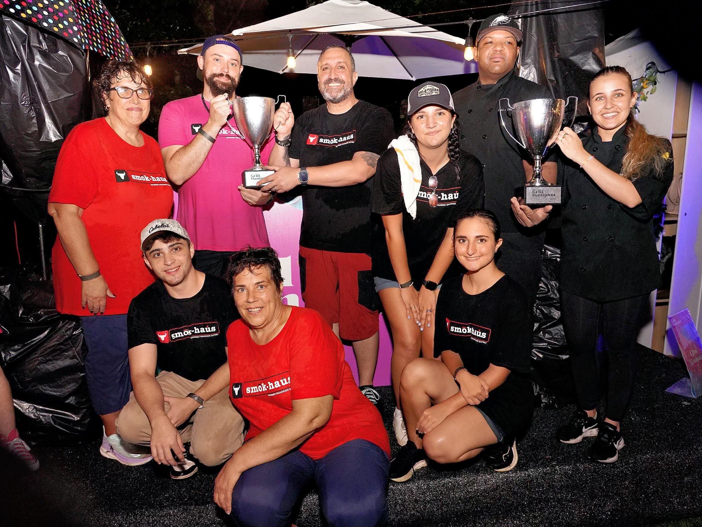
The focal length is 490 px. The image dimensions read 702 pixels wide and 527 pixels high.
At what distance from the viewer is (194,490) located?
246 centimetres

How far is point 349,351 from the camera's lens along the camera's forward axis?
140 inches

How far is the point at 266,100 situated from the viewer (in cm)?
237

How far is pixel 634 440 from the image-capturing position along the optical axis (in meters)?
2.77

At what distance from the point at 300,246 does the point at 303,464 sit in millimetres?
1311

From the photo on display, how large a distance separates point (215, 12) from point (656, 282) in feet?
19.3

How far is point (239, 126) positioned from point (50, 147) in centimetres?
130

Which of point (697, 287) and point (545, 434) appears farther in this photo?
point (697, 287)

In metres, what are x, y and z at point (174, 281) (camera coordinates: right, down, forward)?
(-0.86, 0.09, 2.40)

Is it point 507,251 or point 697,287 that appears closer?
point 507,251

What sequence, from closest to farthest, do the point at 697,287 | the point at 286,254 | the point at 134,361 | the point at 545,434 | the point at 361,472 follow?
the point at 361,472 < the point at 134,361 < the point at 545,434 < the point at 286,254 < the point at 697,287

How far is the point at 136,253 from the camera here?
8.40ft

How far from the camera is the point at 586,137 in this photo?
102 inches

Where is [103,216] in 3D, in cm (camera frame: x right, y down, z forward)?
(-124, -24, 247)

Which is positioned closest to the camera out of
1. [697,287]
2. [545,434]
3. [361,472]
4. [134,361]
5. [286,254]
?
[361,472]

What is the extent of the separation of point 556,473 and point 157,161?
266 cm

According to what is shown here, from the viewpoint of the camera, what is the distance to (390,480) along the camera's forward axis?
2.42 metres

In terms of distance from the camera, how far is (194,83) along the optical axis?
21.1 ft

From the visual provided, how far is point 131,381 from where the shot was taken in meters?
2.48

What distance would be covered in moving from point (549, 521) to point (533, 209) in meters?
1.59

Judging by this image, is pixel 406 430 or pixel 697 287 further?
pixel 697 287

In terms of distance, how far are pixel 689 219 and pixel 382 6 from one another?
15.0 feet

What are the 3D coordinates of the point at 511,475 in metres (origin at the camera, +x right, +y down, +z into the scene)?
(0.81, 1.08, 2.51)
